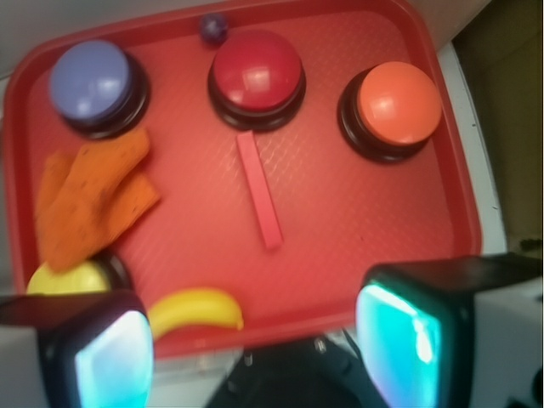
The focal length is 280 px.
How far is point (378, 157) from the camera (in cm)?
25.4
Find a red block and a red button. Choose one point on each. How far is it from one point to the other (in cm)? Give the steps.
Red block: pixel (258, 189), depth ≈ 24.5 cm
Red button: pixel (257, 76), depth ≈ 23.4 cm
Gap in the image plane ≈ 9.5 cm
Depth gap = 24.5 - 23.4 = 1.1 cm
Distance = √(gap in the image plane² + depth gap²) = √(9.5² + 1.1²) = 9.6 cm
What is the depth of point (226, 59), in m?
0.236
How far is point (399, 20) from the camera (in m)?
0.267
